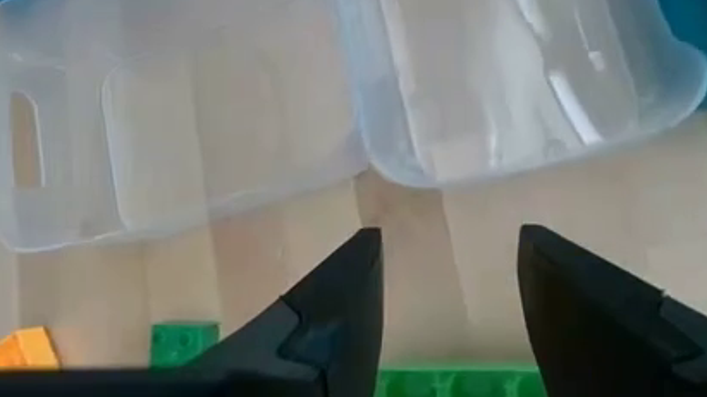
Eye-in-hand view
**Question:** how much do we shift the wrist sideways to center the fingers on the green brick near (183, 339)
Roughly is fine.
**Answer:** 13 cm to the left

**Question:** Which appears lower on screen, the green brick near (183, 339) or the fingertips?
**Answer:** the green brick near (183, 339)

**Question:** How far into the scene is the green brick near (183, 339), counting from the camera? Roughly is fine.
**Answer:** 31 cm

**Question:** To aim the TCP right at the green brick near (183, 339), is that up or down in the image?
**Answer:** down

